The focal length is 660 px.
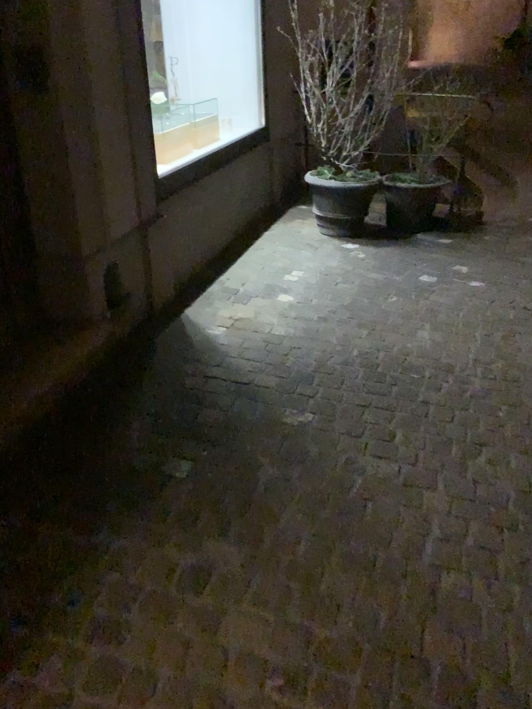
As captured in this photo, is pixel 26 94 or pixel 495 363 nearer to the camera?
pixel 26 94

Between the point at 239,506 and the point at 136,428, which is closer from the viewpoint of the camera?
the point at 239,506

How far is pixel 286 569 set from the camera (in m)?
1.83

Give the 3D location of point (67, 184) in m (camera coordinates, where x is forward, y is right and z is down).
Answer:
(2.63, -0.80, -0.68)

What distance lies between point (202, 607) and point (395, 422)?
1116 mm

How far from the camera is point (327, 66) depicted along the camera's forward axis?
4466 millimetres

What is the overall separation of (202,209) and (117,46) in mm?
1273

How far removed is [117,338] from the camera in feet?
9.99

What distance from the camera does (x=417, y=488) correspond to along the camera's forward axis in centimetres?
217

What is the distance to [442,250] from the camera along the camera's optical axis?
15.1 feet

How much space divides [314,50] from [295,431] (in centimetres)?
312

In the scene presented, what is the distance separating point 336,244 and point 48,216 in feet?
8.07

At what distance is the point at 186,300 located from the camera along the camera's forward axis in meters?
3.65

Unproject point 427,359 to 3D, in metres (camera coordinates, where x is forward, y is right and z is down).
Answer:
(3.01, 0.73, 0.02)

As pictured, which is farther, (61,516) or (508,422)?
(508,422)

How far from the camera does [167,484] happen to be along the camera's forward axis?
2148 mm

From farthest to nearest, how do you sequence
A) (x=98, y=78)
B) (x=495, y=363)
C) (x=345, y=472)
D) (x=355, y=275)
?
(x=355, y=275) → (x=495, y=363) → (x=98, y=78) → (x=345, y=472)

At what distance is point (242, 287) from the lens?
3790mm

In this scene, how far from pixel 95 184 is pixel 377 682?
2112 mm

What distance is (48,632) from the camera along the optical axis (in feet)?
5.32

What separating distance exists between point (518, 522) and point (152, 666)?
3.80 ft

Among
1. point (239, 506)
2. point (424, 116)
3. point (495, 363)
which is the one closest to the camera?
point (239, 506)

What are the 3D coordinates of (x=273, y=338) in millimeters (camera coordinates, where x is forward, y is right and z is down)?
(3168, 38, -80)
